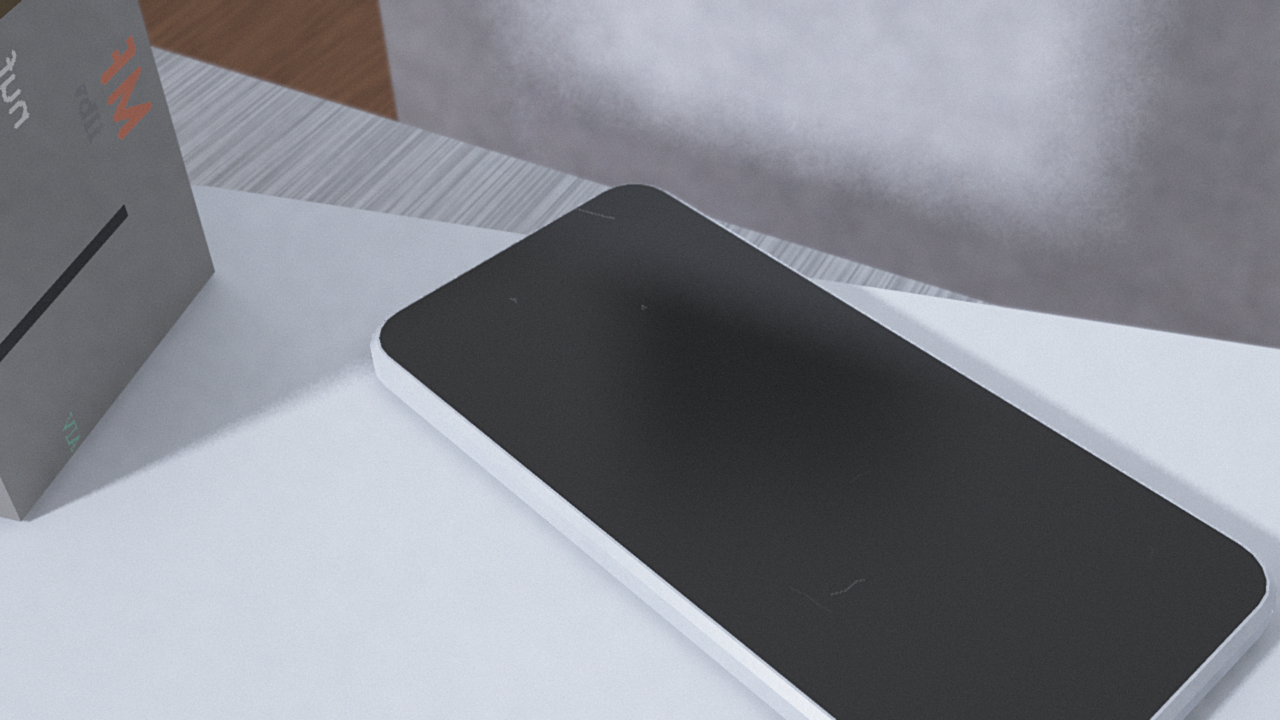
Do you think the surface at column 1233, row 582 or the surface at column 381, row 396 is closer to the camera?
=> surface at column 1233, row 582
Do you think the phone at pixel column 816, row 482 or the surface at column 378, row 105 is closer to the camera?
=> phone at pixel column 816, row 482
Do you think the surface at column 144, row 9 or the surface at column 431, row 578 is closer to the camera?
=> surface at column 431, row 578
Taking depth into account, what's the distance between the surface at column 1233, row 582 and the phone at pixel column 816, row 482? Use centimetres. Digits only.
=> 6.9
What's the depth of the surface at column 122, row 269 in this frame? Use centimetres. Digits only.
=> 29.0
